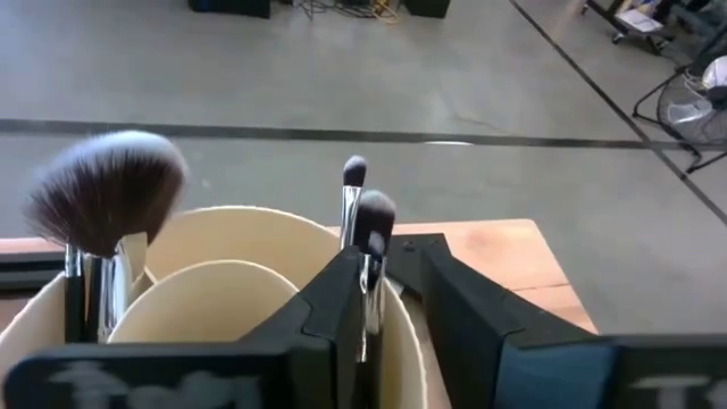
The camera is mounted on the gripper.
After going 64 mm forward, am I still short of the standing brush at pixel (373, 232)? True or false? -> False
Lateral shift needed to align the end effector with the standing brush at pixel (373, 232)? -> 6 mm left
